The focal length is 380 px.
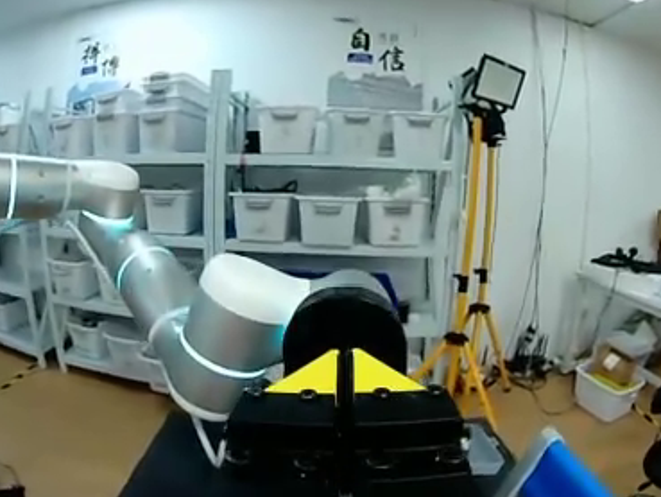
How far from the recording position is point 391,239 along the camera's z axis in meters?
1.767

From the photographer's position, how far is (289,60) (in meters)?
2.166

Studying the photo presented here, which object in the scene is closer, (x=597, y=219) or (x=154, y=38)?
(x=154, y=38)

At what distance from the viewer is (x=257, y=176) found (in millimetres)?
2183

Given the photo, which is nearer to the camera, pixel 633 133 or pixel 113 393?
pixel 113 393

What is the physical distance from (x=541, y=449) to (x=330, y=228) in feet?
4.885

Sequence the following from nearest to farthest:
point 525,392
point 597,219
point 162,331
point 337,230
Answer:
point 162,331 < point 337,230 < point 525,392 < point 597,219

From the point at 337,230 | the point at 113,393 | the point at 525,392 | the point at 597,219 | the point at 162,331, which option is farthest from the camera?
the point at 597,219

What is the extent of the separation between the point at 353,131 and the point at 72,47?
238.1 centimetres

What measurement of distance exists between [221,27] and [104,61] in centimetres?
93.5

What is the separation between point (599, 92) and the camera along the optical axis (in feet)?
7.120

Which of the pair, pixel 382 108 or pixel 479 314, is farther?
pixel 382 108

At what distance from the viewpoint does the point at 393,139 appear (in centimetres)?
178.8

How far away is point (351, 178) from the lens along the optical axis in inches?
84.79

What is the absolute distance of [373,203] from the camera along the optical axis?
5.627ft

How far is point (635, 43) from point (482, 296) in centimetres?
265.5

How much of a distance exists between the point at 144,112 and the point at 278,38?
1.005m

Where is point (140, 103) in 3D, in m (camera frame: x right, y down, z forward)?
(-1.043, -0.762, 1.757)

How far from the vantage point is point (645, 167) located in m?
2.253

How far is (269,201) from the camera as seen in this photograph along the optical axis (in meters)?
1.715

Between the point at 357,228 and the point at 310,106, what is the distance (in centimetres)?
63.8

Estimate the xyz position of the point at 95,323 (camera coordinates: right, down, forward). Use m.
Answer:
(-1.506, 0.510, 2.061)

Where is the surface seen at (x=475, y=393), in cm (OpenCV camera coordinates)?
(89.6, 93.1, 213.5)
